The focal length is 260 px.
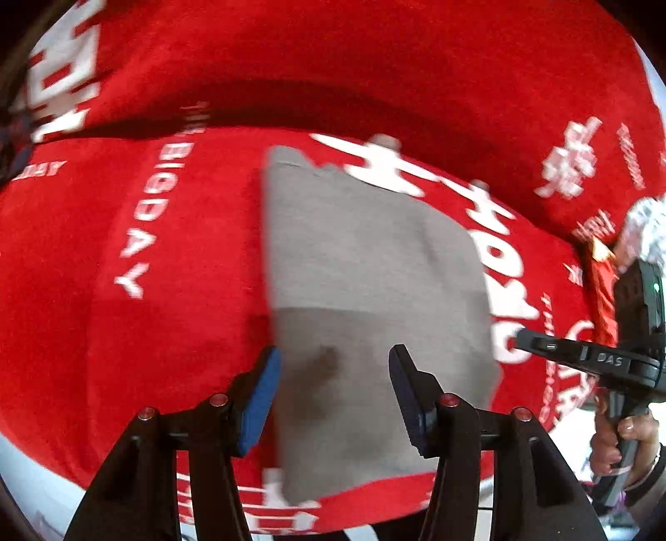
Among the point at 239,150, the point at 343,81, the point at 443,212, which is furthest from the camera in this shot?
the point at 443,212

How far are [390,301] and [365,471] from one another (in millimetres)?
143

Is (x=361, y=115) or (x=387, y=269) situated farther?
(x=361, y=115)

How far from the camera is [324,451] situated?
0.521 ft

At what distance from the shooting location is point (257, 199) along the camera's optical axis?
0.244 meters

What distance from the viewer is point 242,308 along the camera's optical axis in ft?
0.684

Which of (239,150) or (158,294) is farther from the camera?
(239,150)

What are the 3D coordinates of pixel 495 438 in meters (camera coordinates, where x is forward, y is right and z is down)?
(0.061, 0.054, 0.052)

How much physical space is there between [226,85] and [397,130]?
215mm

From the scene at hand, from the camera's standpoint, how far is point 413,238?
9.26 inches

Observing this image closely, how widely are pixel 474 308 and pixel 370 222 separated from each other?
0.140 m

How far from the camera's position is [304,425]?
0.162m

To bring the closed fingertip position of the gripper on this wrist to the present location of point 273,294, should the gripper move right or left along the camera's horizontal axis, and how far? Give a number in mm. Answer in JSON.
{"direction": "left", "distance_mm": 44}

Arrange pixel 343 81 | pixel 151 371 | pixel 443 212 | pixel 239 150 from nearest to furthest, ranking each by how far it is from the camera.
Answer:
pixel 151 371 → pixel 343 81 → pixel 239 150 → pixel 443 212

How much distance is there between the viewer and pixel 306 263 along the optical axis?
189 millimetres

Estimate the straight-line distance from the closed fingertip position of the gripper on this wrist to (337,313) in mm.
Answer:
56

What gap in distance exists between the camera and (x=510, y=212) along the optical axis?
15.90 inches

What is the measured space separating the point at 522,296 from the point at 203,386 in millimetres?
450

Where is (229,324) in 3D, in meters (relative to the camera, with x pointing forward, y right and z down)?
(0.202, -0.089, 0.036)

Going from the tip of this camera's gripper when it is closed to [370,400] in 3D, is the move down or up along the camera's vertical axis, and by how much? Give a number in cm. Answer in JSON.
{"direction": "down", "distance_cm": 5.2}

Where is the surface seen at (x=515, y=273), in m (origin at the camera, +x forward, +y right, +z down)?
(0.347, 0.298, -0.014)

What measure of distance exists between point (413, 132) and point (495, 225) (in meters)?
0.214

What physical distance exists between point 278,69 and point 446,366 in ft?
1.077

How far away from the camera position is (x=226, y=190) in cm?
23.7

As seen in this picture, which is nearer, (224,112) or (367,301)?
(367,301)

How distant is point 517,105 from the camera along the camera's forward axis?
0.206 metres

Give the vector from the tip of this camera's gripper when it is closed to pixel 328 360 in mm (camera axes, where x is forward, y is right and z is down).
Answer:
(44, -5, 20)
